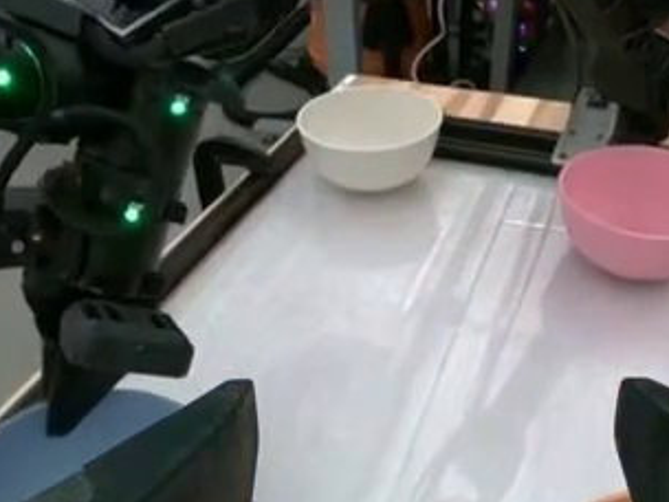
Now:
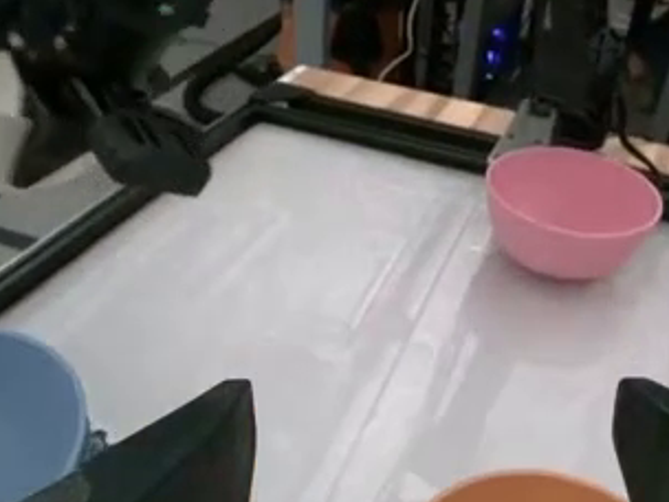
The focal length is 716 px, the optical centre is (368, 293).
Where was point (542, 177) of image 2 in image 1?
[615, 179]
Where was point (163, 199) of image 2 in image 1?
[237, 228]
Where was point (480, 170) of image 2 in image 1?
[545, 172]
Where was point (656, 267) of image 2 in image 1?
out of view
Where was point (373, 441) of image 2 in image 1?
[475, 462]
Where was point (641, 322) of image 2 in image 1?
out of view
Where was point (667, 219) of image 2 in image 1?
out of view
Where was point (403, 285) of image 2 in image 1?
[482, 298]
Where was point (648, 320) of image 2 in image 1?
out of view
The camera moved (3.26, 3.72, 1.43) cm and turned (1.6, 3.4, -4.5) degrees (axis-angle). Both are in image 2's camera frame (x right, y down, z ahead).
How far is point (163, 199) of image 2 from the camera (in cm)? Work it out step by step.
In image 1: (237, 228)
Lens distortion: small
Without the rotation = (237, 228) rotated by (-1.6, -3.4, 4.5) degrees = (198, 236)
Disparity in y = 236 - 199 = 37 px
Pixels from centre = 236 - 293 = -57 px
Depth = (focal length * move down - pixels from centre * move ahead) / disparity = (716 * 3.72 - (-57) * 1.43) / 37 = (2663.52 - (-81.51)) / 37 = 2745.03 / 37 = 74.2 cm
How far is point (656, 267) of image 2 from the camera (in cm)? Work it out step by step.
In image 1: out of view, so can't triangulate
Depth by eye ~ 70.5 cm
